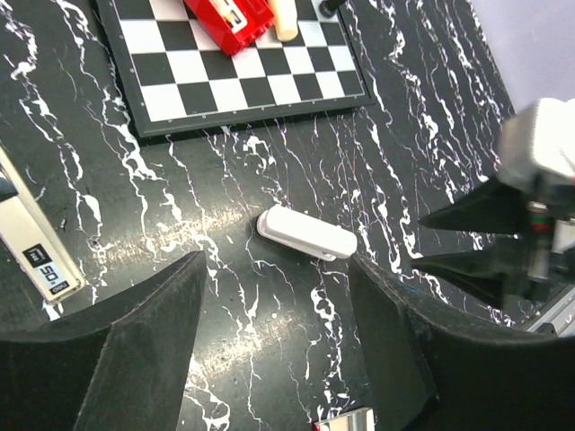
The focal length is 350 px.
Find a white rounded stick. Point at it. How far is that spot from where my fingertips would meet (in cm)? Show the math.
Where the fingertips would meet: pixel (276, 261), depth ≈ 14.9 cm
White rounded stick: pixel (284, 13), depth ≈ 40.6 cm
Forward = object depth − fingertip depth = 40.6 − 14.9 = 25.7 cm
Right of the fingertips ≈ 0.6 cm
Down from the fingertips ≈ -25.7 cm
Straight-line distance = √(forward² + right² + down²) = √(25.7² + 0.6² + (-25.7)²) = 36.4 cm
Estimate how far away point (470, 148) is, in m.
0.60
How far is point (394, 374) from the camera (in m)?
0.09
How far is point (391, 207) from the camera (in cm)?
48.7
